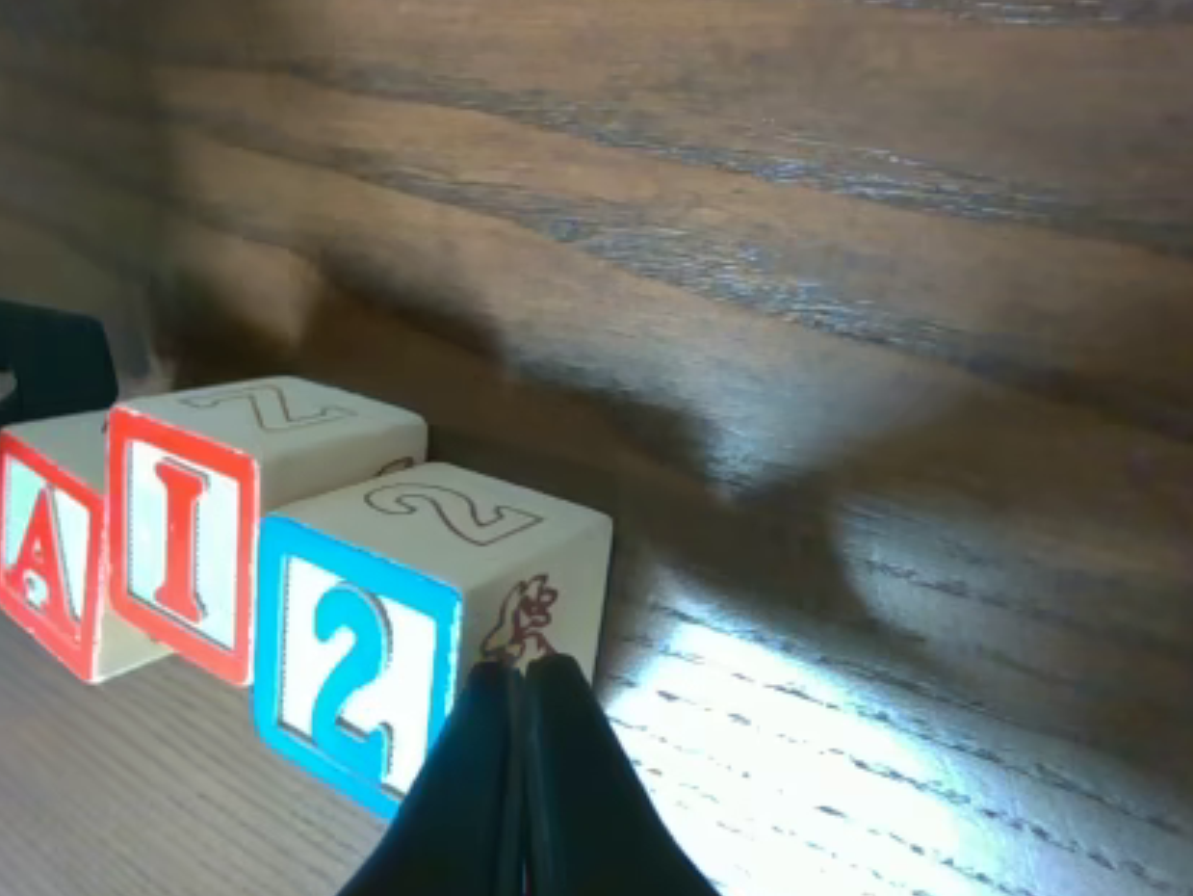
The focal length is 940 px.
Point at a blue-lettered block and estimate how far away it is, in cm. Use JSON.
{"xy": [434, 567], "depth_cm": 9.2}
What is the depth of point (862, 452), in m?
0.096
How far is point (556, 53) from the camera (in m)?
0.111
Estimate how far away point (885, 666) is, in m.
0.097
